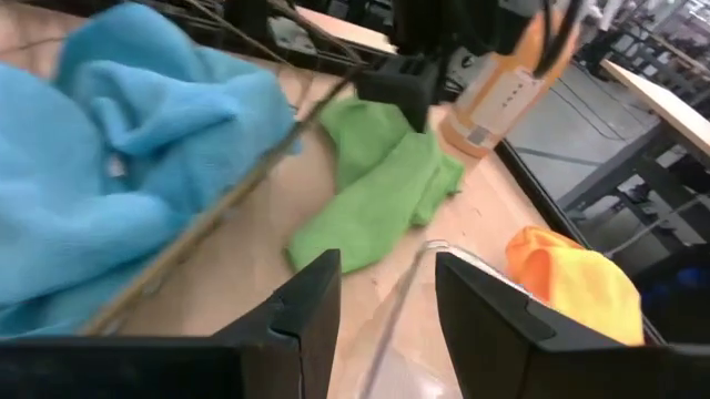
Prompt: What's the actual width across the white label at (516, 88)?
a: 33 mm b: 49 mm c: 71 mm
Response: b

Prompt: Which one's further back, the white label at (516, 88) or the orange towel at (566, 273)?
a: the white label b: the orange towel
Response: a

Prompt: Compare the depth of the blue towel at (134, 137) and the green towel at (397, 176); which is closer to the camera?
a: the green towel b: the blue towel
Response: b

